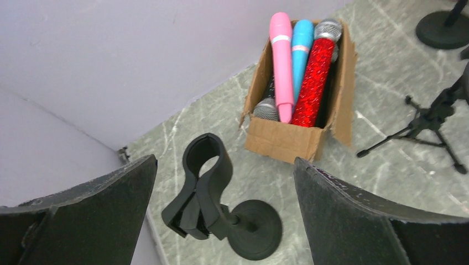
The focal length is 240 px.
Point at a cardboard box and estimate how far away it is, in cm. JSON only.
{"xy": [282, 141], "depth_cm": 39.6}
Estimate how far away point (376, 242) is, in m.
0.063
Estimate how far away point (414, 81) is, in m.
0.510
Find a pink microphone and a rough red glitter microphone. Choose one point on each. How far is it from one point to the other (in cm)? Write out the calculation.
Pink microphone: pixel (280, 25), depth ≈ 46.0 cm
Rough red glitter microphone: pixel (328, 30), depth ≈ 43.8 cm
Offset across the image ≈ 8.6 cm
Depth offset = 46.0 - 43.8 = 2.2 cm
Total distance = √(offset across the image² + depth offset²) = √(8.6² + 2.2²) = 8.9 cm
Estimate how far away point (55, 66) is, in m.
0.427
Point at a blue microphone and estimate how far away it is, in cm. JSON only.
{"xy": [303, 30], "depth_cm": 46.5}
